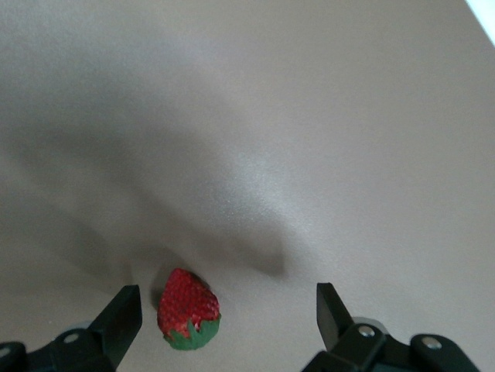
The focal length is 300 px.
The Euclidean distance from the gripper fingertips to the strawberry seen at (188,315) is 1.2 inches.
